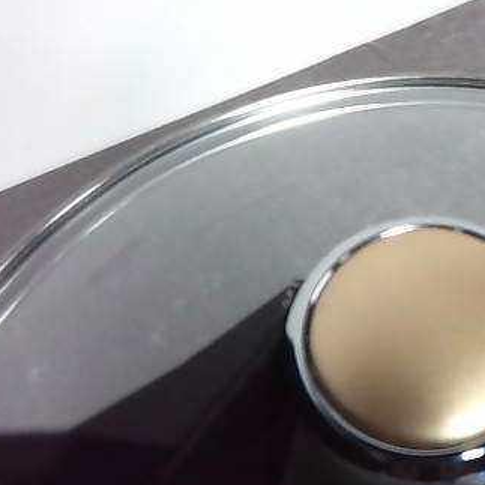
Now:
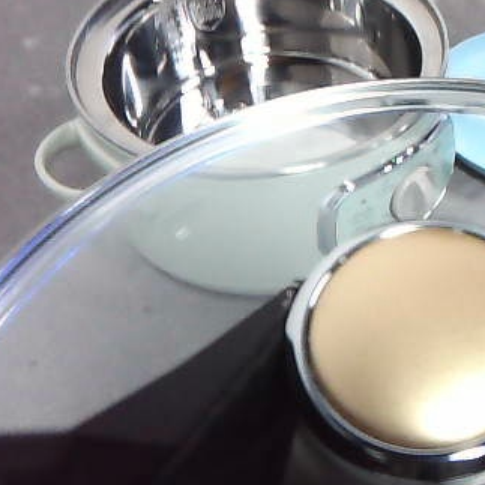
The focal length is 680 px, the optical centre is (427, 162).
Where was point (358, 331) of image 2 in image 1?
moved
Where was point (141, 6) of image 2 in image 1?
hidden
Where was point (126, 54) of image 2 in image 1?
out of view
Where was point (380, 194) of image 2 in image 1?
out of view
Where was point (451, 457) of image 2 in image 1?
moved
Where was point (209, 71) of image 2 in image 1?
hidden
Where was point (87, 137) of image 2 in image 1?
out of view
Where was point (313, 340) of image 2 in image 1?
moved
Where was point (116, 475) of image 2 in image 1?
on the gripper
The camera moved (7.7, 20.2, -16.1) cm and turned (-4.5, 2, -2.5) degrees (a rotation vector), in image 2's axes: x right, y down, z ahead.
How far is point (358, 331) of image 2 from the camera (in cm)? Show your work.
Same point in image 1: it moved, so can't triangulate
Estimated depth ≈ 9.7 cm
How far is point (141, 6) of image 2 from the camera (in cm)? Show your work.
Same point in image 1: hidden, so can't triangulate
Estimated depth ≈ 47.9 cm
